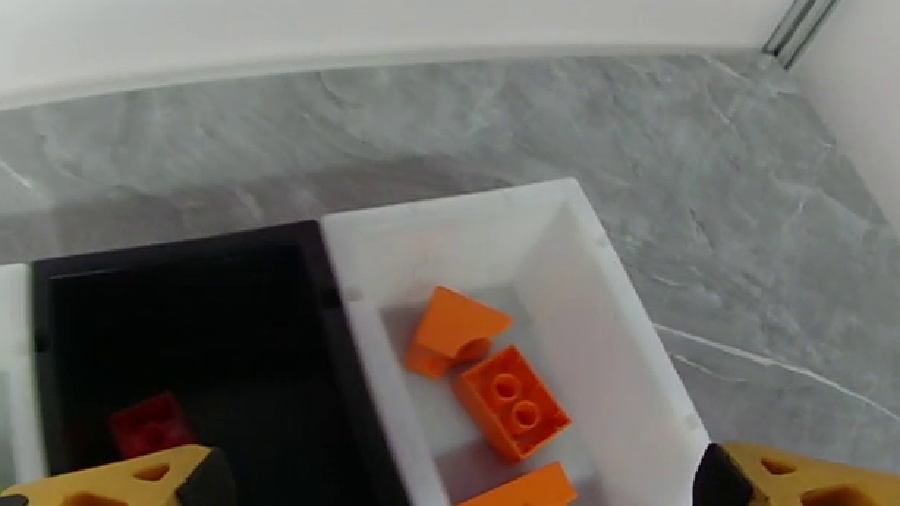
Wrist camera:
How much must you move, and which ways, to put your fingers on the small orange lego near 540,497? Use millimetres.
29 mm to the right; 140 mm down; 87 mm forward
